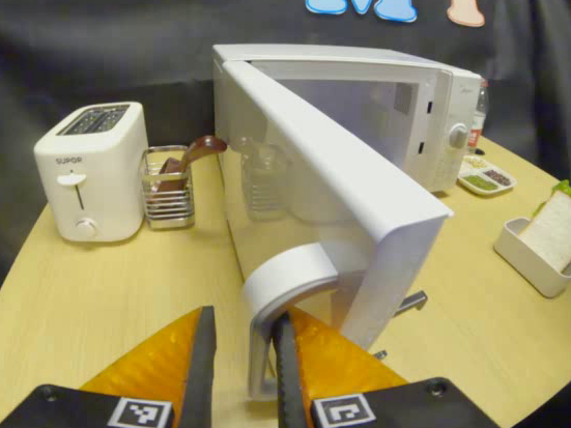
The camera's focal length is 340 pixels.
Tell me: the white microwave at pixel (403,110) or the white toaster at pixel (90,173), which is nearer the camera?
a: the white toaster
b: the white microwave
a

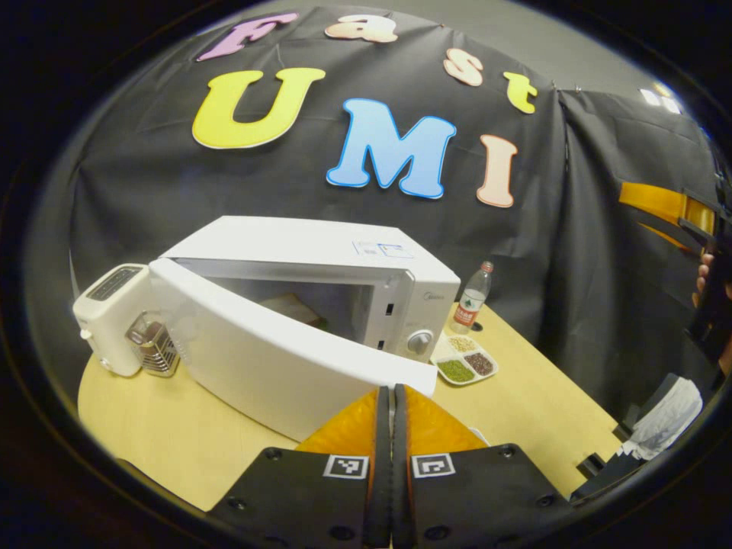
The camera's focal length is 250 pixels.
Tell me: the microwave door at pixel (265,357) or the microwave oven at pixel (327,259), which is nearer the camera?
a: the microwave oven
b: the microwave door
b

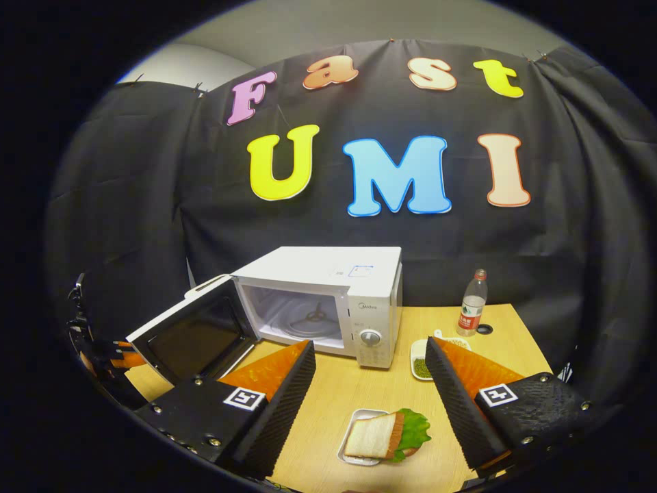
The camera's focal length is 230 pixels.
Tell me: the microwave at pixel (339,301) or the spot at (307,142), which is nearer the camera?
a: the microwave at pixel (339,301)
b: the spot at (307,142)
a

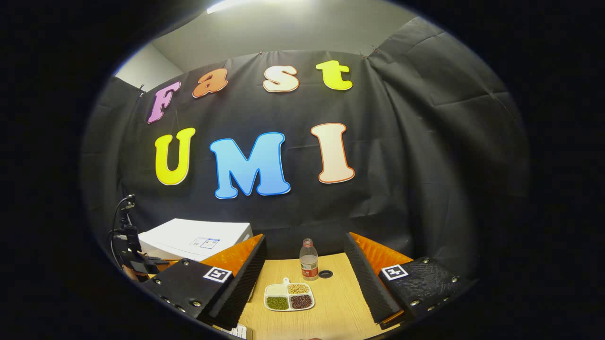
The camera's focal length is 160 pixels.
Tell me: the dark cap at pixel (325,274) or the spot at (308,145), which is nearer the camera?
a: the spot at (308,145)
b: the dark cap at pixel (325,274)
b

